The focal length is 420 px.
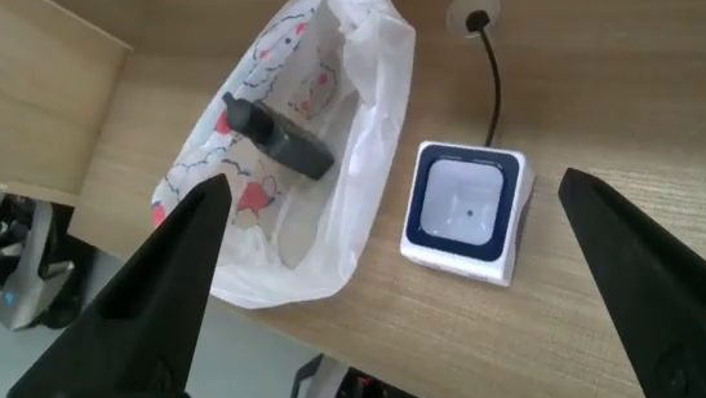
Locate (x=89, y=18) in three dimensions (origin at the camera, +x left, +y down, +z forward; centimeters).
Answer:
(40.4, -27.7, 65.7)

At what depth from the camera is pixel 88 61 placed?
69.0cm

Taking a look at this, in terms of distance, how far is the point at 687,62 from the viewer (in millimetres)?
355

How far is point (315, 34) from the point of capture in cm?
43.5

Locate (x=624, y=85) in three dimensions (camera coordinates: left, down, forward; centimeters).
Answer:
(-24.3, -10.1, 37.4)

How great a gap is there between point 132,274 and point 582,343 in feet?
1.204

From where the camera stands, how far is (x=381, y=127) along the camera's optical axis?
38.7cm

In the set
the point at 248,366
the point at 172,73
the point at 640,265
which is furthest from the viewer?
the point at 248,366

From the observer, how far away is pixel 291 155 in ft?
1.431

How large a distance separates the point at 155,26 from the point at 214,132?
1.357 feet

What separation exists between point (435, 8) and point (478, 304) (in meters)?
0.329

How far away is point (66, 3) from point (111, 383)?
2.465ft

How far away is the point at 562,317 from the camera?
13.96 inches

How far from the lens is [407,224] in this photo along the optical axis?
14.73 inches

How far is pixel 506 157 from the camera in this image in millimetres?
338

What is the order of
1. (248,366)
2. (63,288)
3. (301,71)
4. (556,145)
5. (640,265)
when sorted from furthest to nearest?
1. (63,288)
2. (248,366)
3. (301,71)
4. (556,145)
5. (640,265)

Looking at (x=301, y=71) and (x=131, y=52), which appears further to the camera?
(x=131, y=52)

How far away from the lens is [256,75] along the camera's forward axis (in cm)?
42.5

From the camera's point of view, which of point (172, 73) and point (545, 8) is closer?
point (545, 8)

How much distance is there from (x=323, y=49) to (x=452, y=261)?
10.50 inches

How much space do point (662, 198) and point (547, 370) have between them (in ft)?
0.562

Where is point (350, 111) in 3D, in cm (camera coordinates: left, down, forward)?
(0.3, -10.0, 49.0)
